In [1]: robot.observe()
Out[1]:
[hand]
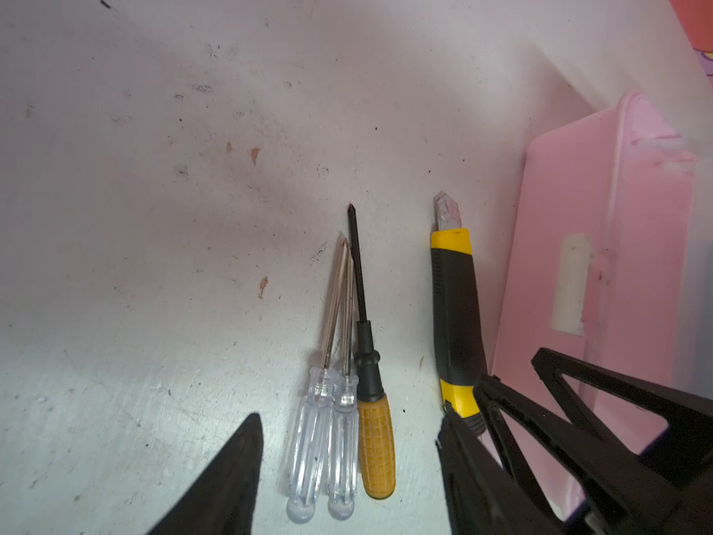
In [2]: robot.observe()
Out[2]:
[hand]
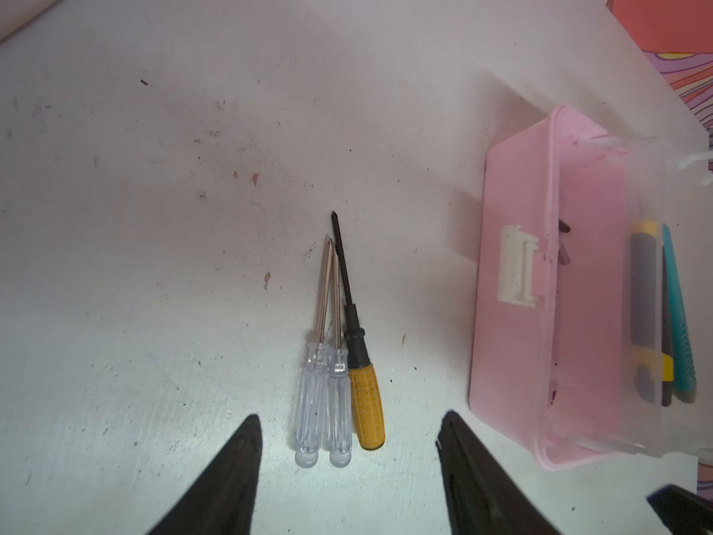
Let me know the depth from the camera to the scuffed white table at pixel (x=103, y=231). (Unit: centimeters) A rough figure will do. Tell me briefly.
Estimated at 16 centimeters.

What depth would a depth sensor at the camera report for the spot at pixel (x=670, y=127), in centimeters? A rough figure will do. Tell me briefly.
About 53 centimeters.

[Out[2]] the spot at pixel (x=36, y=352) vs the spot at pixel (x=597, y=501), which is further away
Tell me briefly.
Looks like the spot at pixel (x=597, y=501).

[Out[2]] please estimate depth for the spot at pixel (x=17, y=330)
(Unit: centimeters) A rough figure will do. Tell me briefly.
The spot at pixel (x=17, y=330) sits about 14 centimeters away.

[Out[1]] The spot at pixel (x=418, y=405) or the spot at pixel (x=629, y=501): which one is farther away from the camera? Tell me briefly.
It's the spot at pixel (x=418, y=405).

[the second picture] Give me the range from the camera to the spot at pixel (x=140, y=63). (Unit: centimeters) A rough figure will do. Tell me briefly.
It's 17 centimeters away.

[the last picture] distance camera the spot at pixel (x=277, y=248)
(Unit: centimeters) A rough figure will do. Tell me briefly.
The spot at pixel (x=277, y=248) sits about 20 centimeters away.

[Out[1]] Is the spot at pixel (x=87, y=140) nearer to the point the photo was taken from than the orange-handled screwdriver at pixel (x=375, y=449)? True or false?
true

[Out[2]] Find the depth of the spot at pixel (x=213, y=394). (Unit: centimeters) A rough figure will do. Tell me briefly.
Maybe 19 centimeters.

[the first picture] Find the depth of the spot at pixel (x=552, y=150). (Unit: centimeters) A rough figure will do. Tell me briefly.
24 centimeters from the camera.

